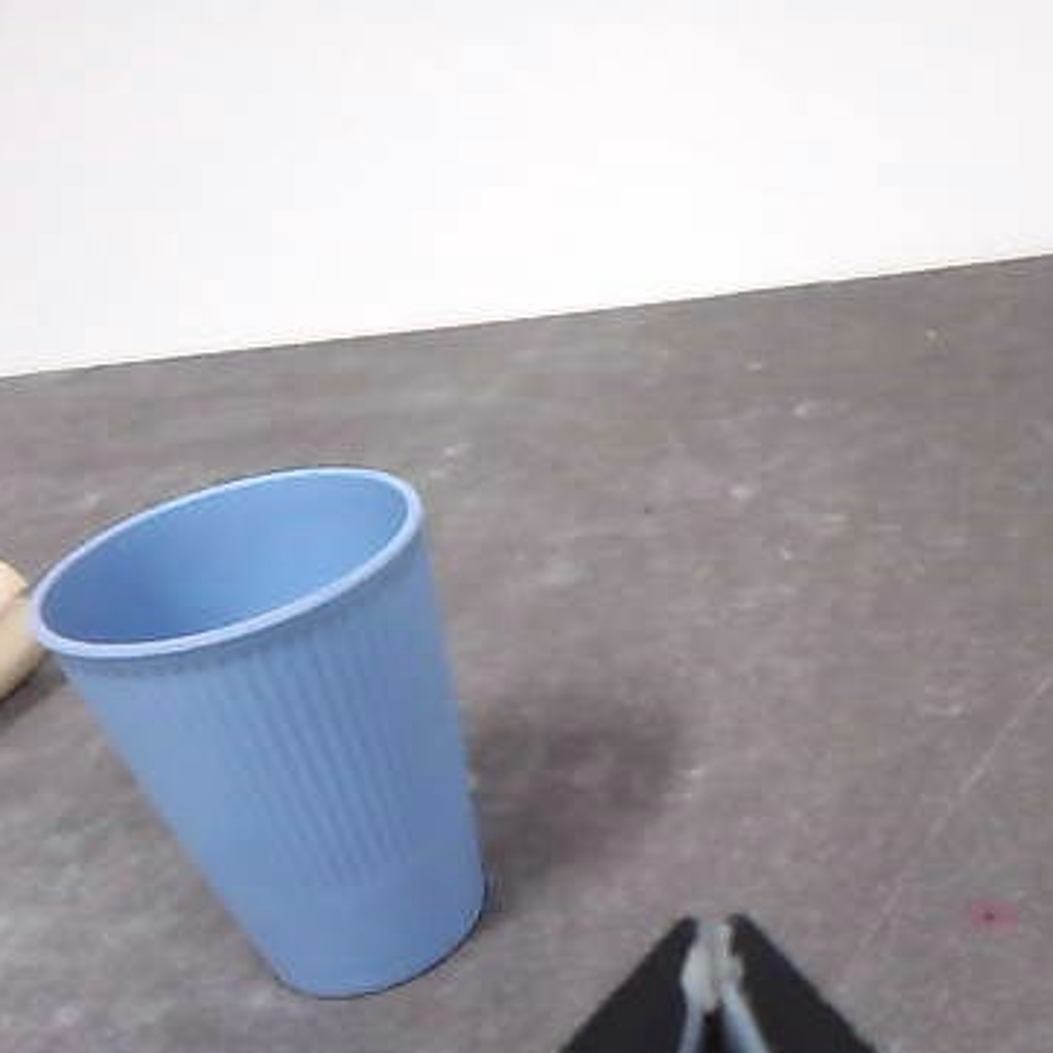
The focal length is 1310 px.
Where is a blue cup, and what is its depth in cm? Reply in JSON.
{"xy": [246, 634], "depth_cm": 24.7}
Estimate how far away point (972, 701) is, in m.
0.37
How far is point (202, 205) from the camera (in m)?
0.75
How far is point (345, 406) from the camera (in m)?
0.68
